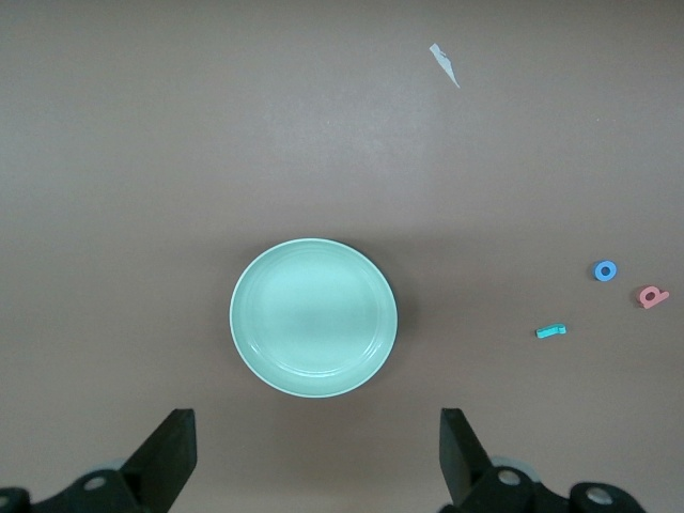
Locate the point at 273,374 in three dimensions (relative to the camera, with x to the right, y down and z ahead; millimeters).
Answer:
(-90, 141, 514)

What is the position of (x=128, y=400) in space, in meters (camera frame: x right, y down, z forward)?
(-0.288, 0.185, 0.546)

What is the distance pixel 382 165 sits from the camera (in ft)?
1.569

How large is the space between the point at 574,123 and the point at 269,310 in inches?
16.34

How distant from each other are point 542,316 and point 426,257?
16.2 cm

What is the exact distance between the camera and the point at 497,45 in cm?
44.9

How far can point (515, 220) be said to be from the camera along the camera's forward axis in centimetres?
48.6

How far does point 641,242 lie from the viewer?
1.594 feet

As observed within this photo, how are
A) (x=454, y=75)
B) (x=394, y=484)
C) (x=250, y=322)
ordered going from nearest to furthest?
(x=454, y=75) < (x=250, y=322) < (x=394, y=484)

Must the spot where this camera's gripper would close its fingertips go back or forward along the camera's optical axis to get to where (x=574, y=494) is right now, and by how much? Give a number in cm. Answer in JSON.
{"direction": "back", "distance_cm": 6.6}

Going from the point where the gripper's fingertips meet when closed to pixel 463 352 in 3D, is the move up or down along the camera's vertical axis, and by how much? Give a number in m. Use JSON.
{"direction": "down", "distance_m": 0.052}

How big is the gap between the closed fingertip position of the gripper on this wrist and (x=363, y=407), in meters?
0.397

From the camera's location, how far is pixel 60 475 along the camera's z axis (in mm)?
571

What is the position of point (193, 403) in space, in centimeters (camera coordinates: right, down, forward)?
(-20.0, 18.8, 54.4)

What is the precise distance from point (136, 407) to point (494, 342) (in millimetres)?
475

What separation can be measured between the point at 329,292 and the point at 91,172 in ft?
1.043

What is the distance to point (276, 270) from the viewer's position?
500 millimetres

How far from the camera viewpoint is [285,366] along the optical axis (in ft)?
1.714

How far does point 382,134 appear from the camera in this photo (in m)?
0.471

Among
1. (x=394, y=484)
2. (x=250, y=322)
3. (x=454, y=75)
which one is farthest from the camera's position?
(x=394, y=484)

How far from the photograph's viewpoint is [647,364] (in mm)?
516

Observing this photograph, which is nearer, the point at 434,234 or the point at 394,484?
the point at 434,234

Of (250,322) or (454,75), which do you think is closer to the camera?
(454,75)

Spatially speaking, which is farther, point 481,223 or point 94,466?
point 94,466

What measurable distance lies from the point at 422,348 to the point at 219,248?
0.280 meters

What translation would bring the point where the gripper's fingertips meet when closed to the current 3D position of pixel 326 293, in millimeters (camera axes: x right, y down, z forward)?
(-13, -23, 341)

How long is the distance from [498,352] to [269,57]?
17.43 inches
